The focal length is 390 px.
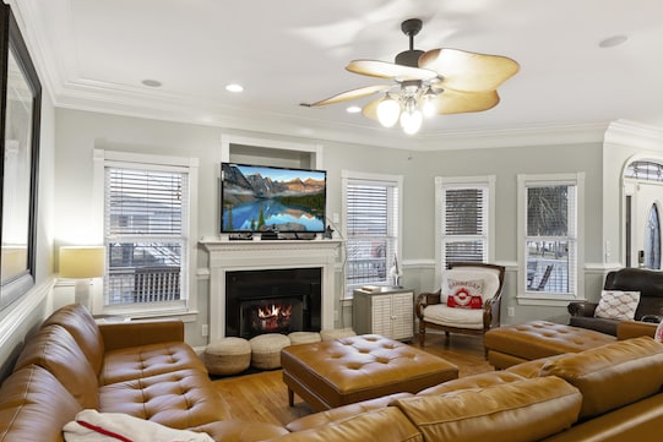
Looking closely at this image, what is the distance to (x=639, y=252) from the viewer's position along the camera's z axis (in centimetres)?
535

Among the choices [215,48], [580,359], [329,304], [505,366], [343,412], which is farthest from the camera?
[329,304]

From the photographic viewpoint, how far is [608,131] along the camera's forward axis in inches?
192

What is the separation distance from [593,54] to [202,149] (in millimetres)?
3370

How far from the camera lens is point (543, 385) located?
3.91ft

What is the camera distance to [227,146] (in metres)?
4.06

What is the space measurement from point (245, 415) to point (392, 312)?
2291 mm

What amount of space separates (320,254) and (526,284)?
267cm

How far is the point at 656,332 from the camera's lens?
8.46ft

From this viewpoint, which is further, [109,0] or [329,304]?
[329,304]

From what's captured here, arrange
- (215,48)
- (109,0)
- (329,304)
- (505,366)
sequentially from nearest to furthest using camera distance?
(109,0) → (215,48) → (505,366) → (329,304)

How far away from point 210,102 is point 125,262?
1.74 meters

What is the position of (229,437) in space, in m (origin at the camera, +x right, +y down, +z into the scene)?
(-0.41, 0.87, 1.53)

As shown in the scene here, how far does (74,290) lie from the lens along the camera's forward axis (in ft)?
10.7

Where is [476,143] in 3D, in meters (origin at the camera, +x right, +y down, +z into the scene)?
(1.85, -0.99, 5.23)

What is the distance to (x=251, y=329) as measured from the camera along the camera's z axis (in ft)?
13.6

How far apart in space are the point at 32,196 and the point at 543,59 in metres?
3.60

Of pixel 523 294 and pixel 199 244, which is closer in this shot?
pixel 199 244

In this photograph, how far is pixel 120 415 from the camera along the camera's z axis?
3.49 ft

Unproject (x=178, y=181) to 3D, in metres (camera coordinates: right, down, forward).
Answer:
(-1.53, -0.39, 3.85)

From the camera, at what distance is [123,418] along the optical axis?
3.45 feet

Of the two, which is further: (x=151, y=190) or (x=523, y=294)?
(x=523, y=294)

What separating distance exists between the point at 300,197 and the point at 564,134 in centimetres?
331
